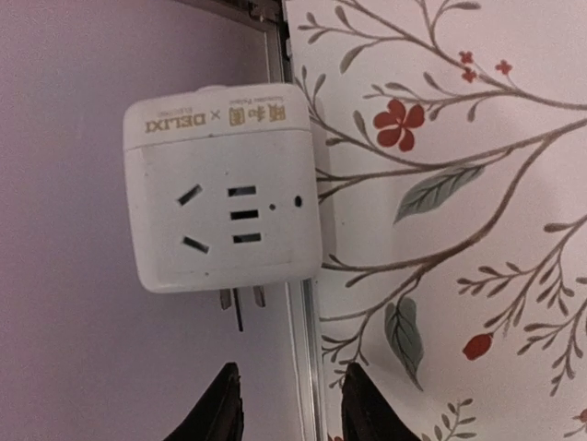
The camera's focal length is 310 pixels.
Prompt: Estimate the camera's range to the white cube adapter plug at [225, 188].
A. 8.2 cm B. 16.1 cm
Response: A

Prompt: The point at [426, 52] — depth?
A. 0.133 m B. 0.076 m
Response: B

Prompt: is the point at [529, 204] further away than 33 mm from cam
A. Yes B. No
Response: A

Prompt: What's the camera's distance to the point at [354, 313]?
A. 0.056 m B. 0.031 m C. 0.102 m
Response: C

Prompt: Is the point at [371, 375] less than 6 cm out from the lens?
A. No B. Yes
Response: A

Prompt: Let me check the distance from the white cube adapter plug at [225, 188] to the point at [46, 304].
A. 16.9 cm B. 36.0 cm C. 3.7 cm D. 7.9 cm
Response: D

